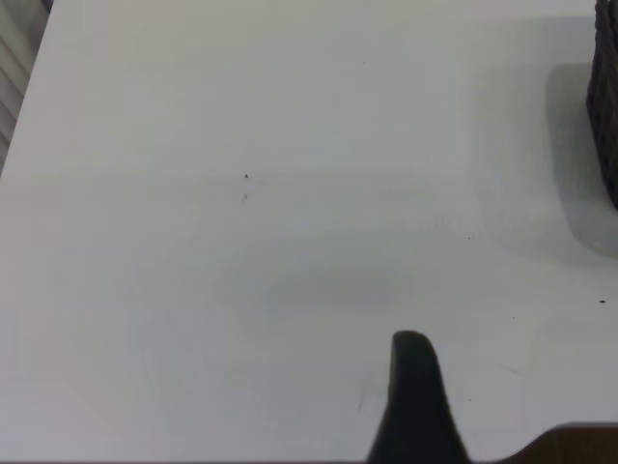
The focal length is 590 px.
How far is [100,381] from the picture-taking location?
17.14 inches

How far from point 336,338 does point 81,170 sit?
0.268 metres

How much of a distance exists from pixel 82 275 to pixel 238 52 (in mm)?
255

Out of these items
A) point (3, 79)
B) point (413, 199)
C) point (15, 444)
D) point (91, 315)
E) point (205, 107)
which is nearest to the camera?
point (15, 444)

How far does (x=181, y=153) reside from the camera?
1.715 feet

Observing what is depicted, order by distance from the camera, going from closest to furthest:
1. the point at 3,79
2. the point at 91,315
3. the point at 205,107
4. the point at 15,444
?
the point at 15,444, the point at 91,315, the point at 205,107, the point at 3,79

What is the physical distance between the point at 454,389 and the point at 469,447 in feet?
0.129

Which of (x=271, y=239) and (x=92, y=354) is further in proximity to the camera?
(x=271, y=239)

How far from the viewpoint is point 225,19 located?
59.2cm

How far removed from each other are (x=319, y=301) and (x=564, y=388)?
0.185 metres

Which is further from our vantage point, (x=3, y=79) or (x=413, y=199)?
(x=3, y=79)

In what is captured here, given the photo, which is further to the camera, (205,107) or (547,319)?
(205,107)

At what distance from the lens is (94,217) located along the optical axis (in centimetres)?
49.6

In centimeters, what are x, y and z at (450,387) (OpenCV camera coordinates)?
(9.6, 10.6, 42.3)

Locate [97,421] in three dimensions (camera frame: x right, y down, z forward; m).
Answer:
(-0.155, 0.130, 0.423)

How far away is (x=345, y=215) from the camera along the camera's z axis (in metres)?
0.489

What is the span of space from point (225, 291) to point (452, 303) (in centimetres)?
17.5

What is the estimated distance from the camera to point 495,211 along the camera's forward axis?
1.591 ft

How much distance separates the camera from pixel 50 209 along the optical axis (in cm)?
50.2

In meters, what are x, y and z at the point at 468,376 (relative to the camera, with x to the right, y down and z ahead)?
(0.110, 0.099, 0.426)

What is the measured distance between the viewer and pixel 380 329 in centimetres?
44.4

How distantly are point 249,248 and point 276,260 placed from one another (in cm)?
2.5

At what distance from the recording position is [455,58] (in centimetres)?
55.9
